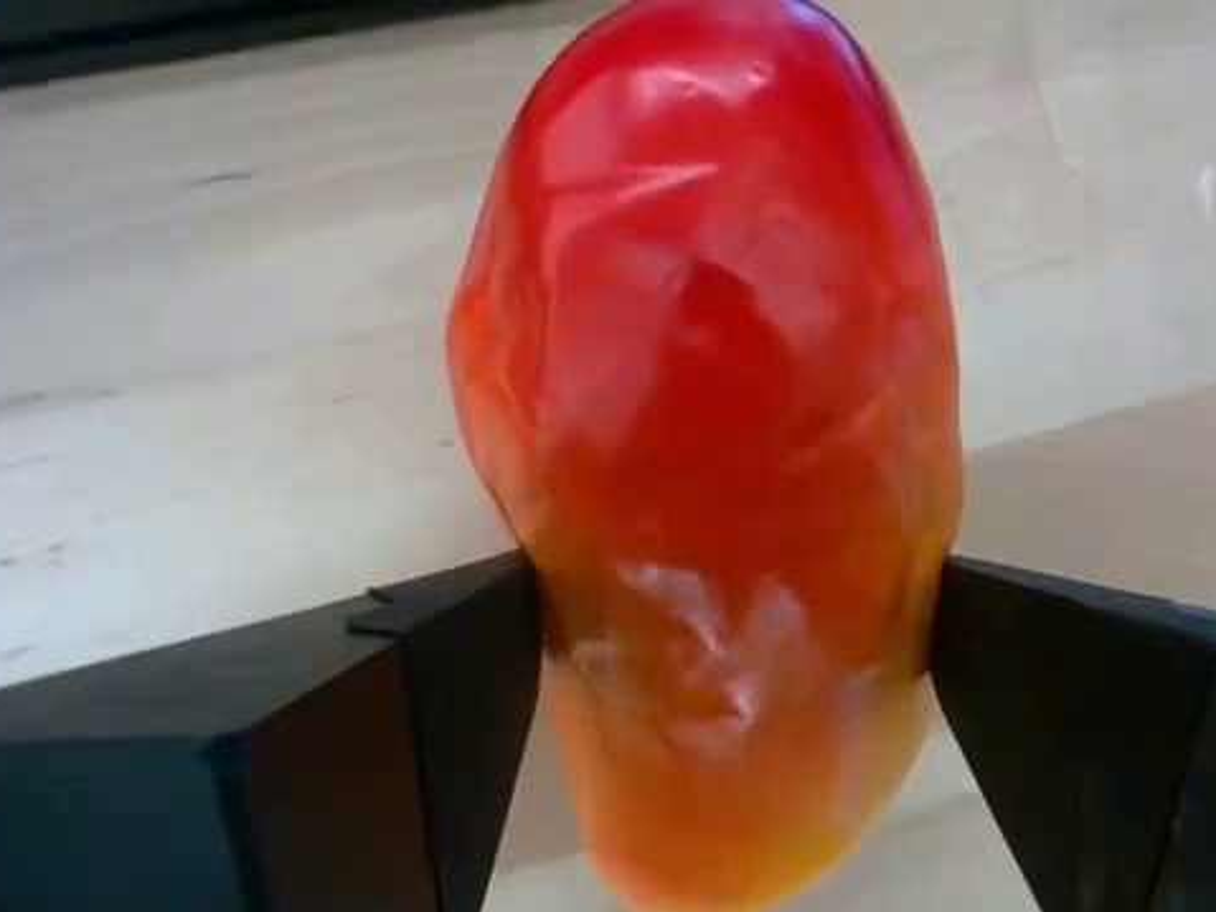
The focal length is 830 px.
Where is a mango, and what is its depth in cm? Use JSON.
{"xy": [709, 433], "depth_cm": 9.6}
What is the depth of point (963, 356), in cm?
13.8
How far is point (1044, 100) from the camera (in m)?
0.139
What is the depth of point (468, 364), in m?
0.106
